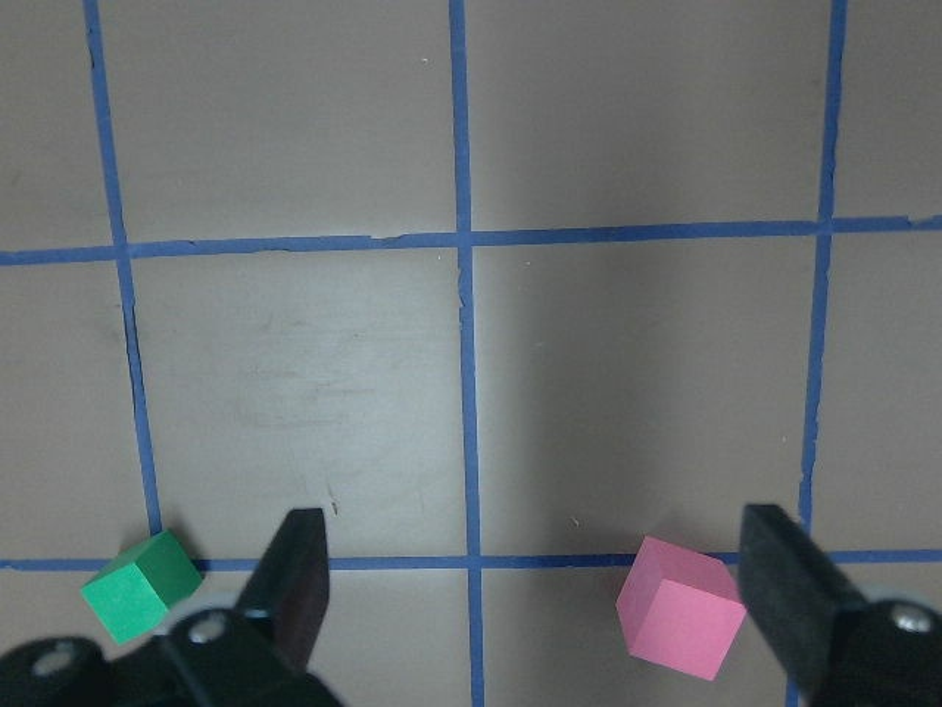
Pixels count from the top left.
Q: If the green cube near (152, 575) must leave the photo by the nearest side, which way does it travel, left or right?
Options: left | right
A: left
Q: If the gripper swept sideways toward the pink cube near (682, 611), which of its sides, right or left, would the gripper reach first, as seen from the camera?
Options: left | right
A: left
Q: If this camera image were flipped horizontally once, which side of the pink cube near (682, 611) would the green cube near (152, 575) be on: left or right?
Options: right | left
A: right
